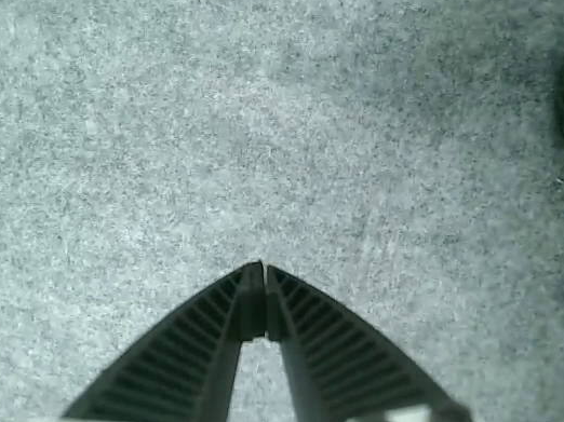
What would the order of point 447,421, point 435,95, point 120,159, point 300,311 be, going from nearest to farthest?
point 447,421, point 300,311, point 435,95, point 120,159

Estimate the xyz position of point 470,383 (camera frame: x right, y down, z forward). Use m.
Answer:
(0.096, 0.088, 0.251)

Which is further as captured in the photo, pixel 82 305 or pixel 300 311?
pixel 82 305

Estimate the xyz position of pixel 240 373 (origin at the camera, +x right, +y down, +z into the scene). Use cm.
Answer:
(-2.2, 8.5, 26.0)

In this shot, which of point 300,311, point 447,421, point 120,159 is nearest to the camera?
point 447,421

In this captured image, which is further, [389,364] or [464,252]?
[464,252]

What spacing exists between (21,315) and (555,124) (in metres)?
0.282

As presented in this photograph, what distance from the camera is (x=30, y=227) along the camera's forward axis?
0.252 metres

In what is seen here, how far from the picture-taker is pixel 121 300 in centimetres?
25.6

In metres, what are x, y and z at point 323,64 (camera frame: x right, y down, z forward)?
(0.019, -0.067, 0.220)

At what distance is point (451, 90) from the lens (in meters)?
0.219

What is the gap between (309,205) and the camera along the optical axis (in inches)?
9.31

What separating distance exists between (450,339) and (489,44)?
0.143m

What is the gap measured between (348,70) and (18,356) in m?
0.228

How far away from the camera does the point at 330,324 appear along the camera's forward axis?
0.106 m

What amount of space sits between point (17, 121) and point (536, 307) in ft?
0.883

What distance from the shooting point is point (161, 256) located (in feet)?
0.817

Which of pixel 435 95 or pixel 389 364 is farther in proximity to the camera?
pixel 435 95

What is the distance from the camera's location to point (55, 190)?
0.246 m

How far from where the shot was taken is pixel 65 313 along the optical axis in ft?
0.857

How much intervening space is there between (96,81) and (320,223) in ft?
0.414

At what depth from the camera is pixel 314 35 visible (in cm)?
21.9

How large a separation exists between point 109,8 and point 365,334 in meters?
0.196
